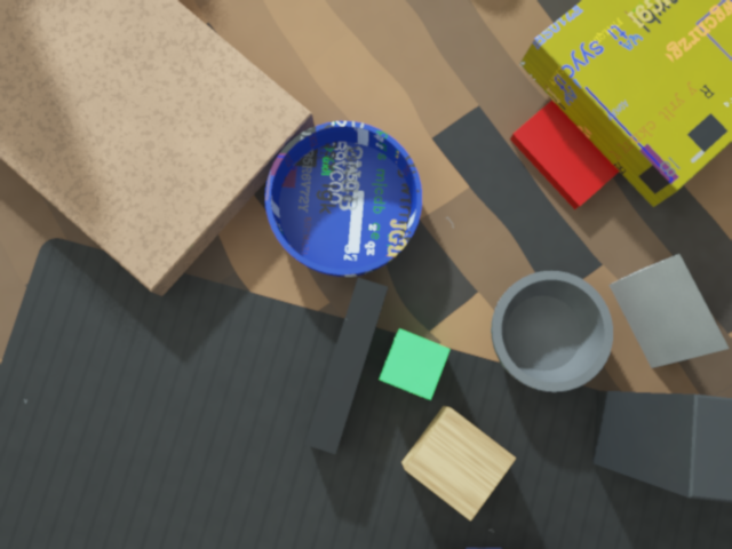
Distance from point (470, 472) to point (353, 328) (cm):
7.9
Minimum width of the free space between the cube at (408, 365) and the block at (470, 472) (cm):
0.8
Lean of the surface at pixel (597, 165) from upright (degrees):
90
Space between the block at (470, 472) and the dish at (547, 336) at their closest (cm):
2.8
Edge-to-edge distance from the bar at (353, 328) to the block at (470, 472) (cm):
3.0
